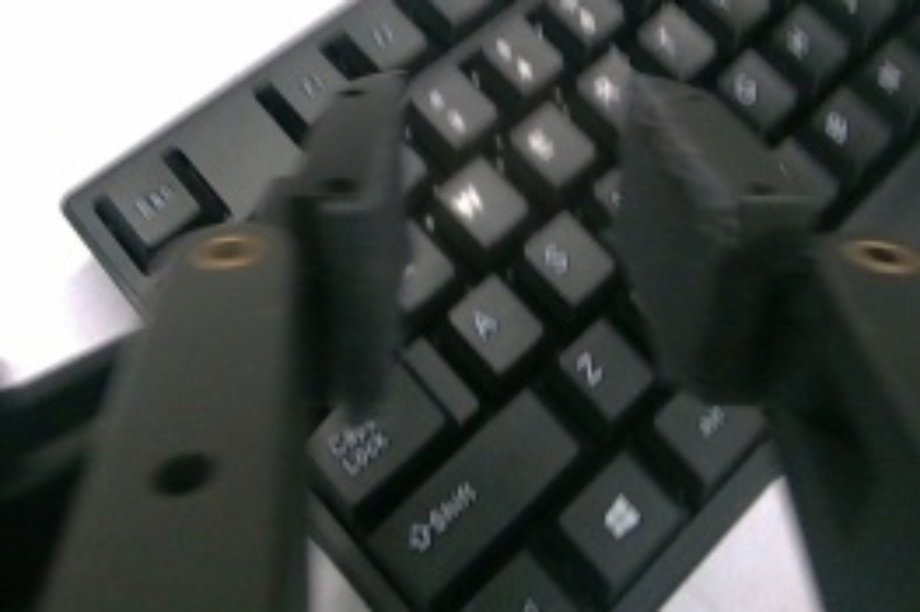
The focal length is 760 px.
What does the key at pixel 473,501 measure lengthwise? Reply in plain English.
Measured along its longest side, the key at pixel 473,501 is about 3.7 centimetres.
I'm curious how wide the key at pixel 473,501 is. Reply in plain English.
The real width of the key at pixel 473,501 is roughly 1.5 centimetres.
